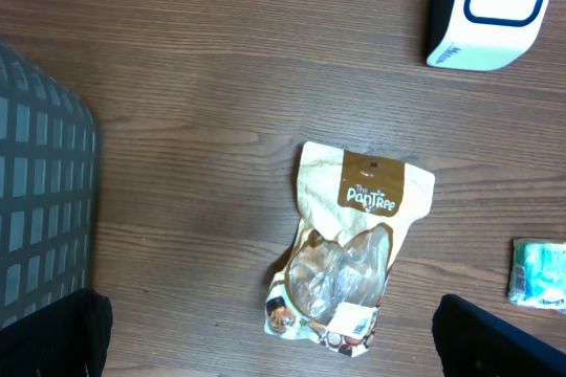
1. My camera shows the barcode at (x=361, y=328); should I move up or down in this frame to point straight at it? Tell me briefly.
Down, in the camera frame.
2. Question for the scene: gripper goes 30 cm ahead in its facing direction — is the barcode at (x=361, y=328) still beyond it? Answer yes or no.
No.
3. how far is the grey basket at (x=16, y=142) away from the gripper tips
Tell me briefly.
approx 22.1 cm
4. Do I correct left or right to get aligned with the barcode at (x=361, y=328)? Tell me briefly.
right
5. Please report the left/right offset of the packet at (x=363, y=193) from the gripper. Tell me briefly.
About 9.8 cm right.
6. distance camera the packet at (x=363, y=193)
Tell me briefly.
35.3 cm, roughly.
